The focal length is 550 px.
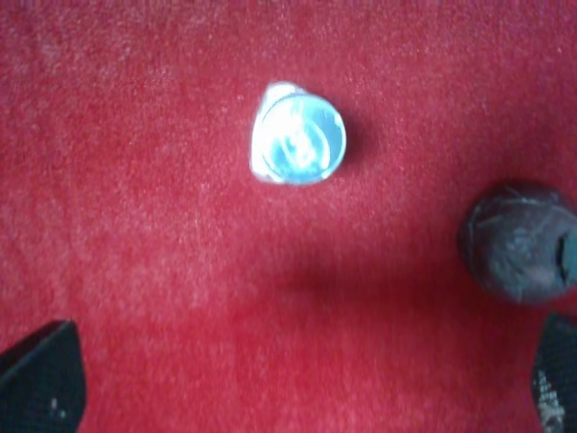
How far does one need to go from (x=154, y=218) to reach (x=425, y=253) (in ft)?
0.469

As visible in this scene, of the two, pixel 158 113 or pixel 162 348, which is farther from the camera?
pixel 162 348

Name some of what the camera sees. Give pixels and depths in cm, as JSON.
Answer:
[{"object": "dark ball", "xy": [519, 243], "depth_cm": 24.4}, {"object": "silver cap", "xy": [299, 144], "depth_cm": 19.0}]

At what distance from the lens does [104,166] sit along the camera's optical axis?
0.880 ft

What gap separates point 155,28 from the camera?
0.259 m

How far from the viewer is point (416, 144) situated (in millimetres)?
282

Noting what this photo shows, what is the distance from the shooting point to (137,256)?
10.94 inches

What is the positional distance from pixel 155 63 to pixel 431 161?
14.6cm

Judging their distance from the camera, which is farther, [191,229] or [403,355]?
[403,355]

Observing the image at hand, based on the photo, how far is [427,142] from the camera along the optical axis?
28.3 centimetres

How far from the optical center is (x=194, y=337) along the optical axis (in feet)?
0.948

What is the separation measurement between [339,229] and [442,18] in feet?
0.381

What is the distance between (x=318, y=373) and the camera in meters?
0.300

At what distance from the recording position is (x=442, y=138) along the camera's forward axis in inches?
11.14

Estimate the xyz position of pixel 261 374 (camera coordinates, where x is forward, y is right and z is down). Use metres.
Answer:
(0.297, -0.017, 0.084)

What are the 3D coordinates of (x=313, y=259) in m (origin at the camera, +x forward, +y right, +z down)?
(0.288, 0.011, 0.021)

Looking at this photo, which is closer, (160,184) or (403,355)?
(160,184)

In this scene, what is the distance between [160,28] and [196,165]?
0.216 ft
